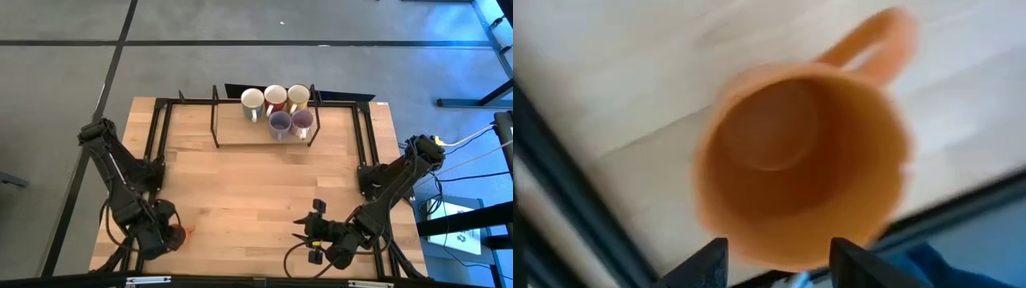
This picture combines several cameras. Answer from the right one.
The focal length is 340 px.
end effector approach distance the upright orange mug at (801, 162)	5.2 in
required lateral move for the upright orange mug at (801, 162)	right
